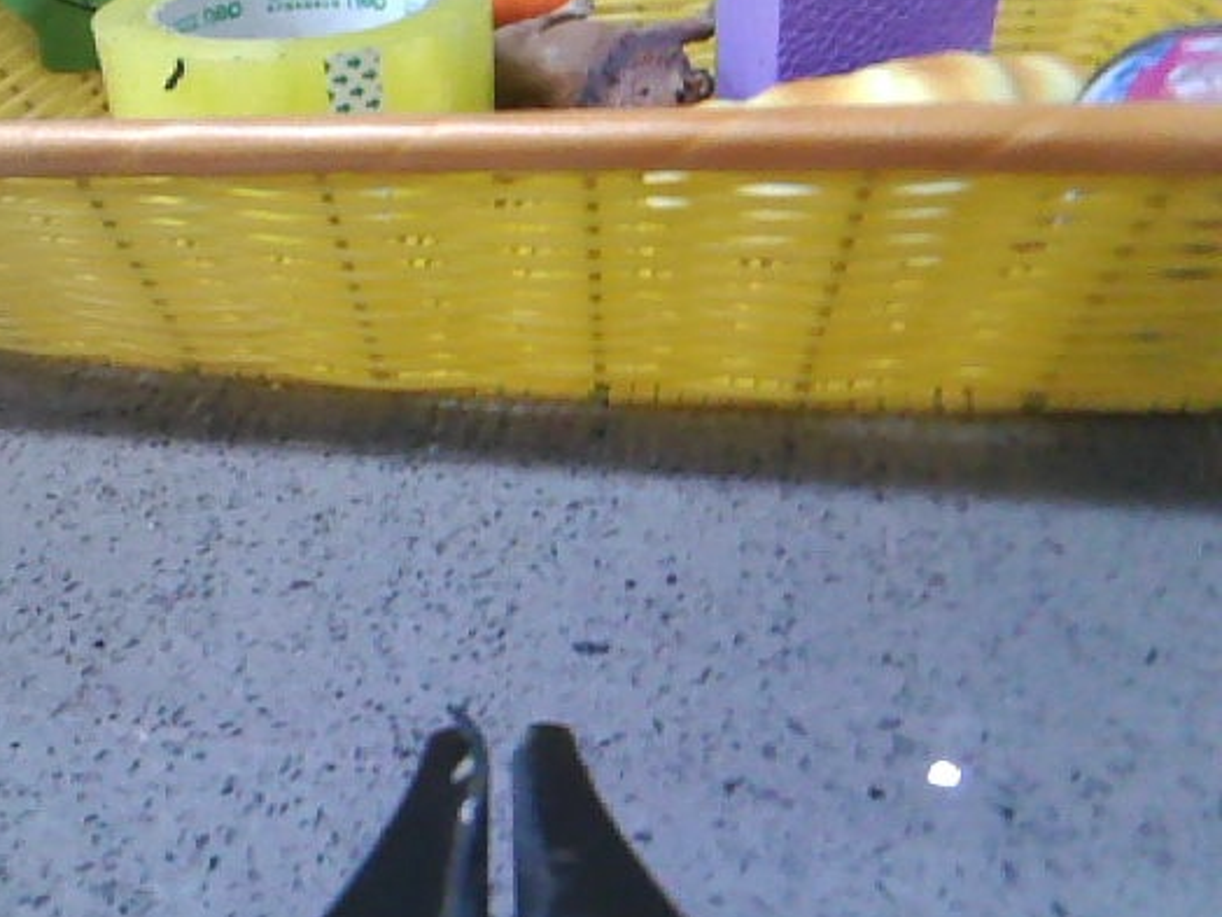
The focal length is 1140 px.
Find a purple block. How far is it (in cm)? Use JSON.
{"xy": [794, 19], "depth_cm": 30.1}
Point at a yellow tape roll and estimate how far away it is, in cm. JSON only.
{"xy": [313, 54], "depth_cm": 28.4}
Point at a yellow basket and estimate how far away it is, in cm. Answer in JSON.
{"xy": [840, 255], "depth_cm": 19.0}
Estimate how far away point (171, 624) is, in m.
0.202
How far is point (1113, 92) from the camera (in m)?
0.225
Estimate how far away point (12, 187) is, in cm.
20.6
